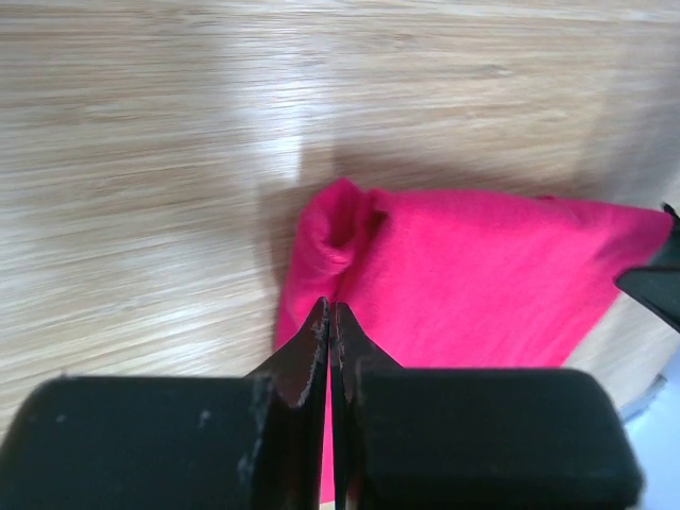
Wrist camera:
Input: Depth estimate for point column 506, row 270, please. Tell me briefly.
Output: I'd say 208 millimetres.
Input: For point column 56, row 89 and point column 556, row 101, whose distance to the camera is larger? Tell me briefly.
Output: Point column 556, row 101 is further away.
Input: What's the range from the camera to point column 255, row 18? Tell me briefly.
Output: Estimated at 121 millimetres.
